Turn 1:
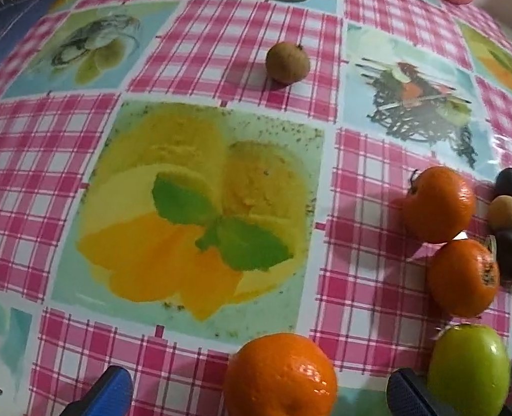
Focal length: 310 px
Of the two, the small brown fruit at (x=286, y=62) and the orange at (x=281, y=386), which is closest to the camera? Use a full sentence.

Out of the small brown fruit at (x=286, y=62) and the orange at (x=281, y=386), closest to the camera is the orange.

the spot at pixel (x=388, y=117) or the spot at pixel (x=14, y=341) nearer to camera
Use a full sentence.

Between the spot at pixel (x=14, y=341) and the spot at pixel (x=388, y=117), the nearer to the camera turns out to be the spot at pixel (x=14, y=341).

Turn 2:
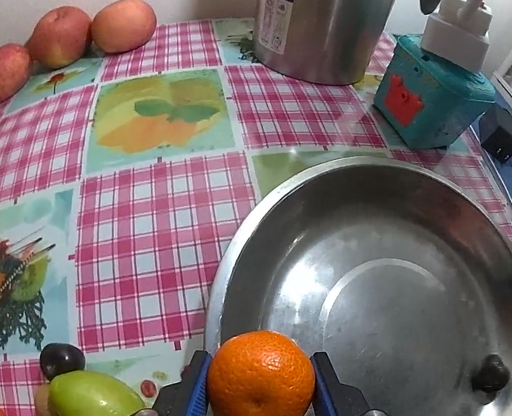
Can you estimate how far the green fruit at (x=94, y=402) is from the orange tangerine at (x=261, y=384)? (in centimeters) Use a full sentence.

The distance of the orange tangerine at (x=261, y=384) from the green fruit at (x=94, y=402) is about 8.0 centimeters.

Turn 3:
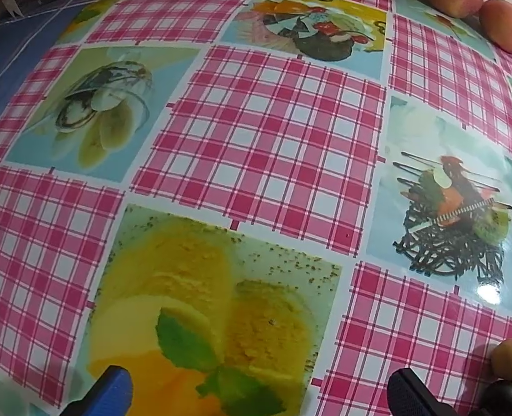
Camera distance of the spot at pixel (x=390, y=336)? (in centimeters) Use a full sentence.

Looking through the camera, the spot at pixel (x=390, y=336) is about 12.9 centimeters away.

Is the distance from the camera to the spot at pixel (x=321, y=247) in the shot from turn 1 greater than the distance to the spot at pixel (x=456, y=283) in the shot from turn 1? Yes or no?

yes

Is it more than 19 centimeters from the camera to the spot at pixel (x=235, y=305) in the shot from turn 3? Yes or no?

no

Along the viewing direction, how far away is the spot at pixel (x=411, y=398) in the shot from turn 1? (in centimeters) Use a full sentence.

The z-distance from the camera to the spot at pixel (x=411, y=398) in the shot from turn 1 is 7.6 centimeters.

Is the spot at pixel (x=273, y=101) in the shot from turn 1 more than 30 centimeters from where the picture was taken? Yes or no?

no

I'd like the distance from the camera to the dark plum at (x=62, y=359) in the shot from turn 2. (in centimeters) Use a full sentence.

The dark plum at (x=62, y=359) in the shot from turn 2 is at a depth of 11.9 centimeters.

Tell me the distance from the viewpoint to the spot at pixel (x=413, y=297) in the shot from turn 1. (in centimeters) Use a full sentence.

The distance from the camera to the spot at pixel (x=413, y=297) in the shot from turn 1 comes out to 12.6 centimeters.

